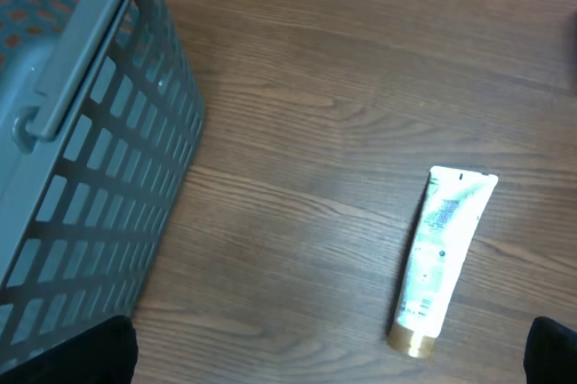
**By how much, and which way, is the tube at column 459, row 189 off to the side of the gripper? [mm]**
153 mm right

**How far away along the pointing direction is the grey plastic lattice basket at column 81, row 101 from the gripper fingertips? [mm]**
About 122 mm

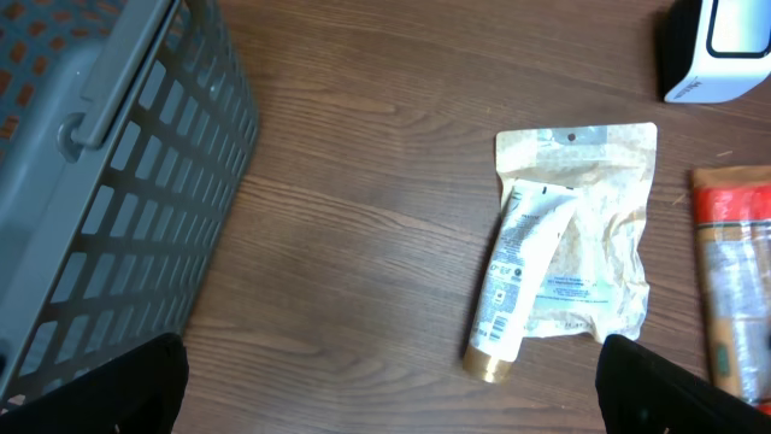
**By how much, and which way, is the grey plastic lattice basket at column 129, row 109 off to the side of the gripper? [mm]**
126 mm left

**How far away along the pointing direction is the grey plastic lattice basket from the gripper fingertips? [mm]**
About 123 mm

